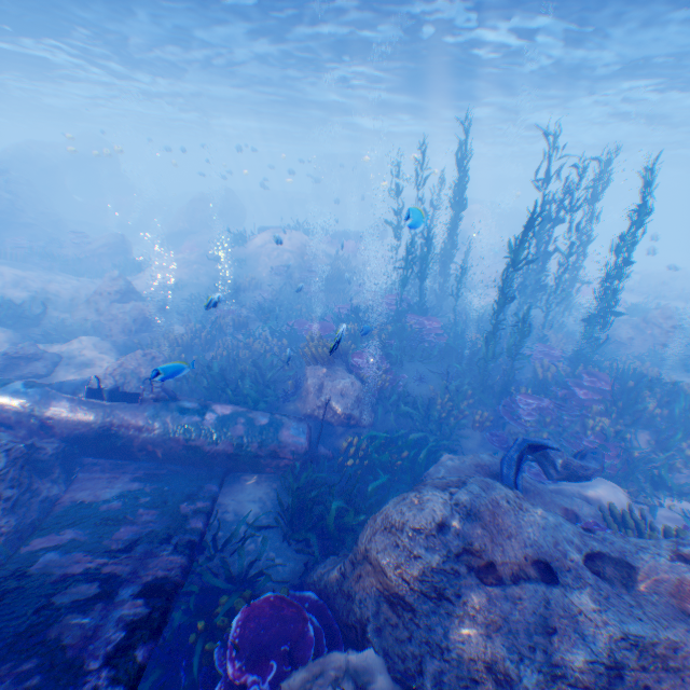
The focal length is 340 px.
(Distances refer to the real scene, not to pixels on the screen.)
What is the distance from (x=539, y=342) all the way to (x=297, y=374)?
978cm

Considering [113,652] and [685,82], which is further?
[685,82]

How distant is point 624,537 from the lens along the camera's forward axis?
191 inches

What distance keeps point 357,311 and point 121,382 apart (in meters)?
9.02

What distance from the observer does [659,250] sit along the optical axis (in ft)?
219

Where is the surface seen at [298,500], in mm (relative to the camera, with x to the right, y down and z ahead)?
(-940, 3122, 6914)

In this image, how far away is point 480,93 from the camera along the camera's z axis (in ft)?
74.9

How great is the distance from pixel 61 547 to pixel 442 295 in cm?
1558

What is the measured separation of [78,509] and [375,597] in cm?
498

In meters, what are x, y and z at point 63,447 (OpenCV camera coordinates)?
(-5.59, 2.04, 6.84)

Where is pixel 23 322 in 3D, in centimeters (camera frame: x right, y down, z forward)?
(-1242, -85, 1331)

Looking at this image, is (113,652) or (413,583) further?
(413,583)

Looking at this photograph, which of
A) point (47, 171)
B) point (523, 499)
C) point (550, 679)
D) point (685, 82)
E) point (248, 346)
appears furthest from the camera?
point (47, 171)

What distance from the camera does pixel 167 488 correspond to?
21.6ft

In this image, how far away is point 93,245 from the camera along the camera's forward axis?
877 inches

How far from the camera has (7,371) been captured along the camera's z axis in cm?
974

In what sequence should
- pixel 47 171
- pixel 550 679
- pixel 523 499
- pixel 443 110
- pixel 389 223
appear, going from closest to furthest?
pixel 550 679, pixel 523 499, pixel 389 223, pixel 443 110, pixel 47 171

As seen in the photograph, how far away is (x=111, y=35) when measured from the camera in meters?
17.6

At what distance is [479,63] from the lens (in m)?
18.0

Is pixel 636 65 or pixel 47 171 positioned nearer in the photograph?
pixel 636 65

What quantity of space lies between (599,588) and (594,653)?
70 cm

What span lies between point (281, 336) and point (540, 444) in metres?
10.5

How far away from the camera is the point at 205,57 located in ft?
64.9
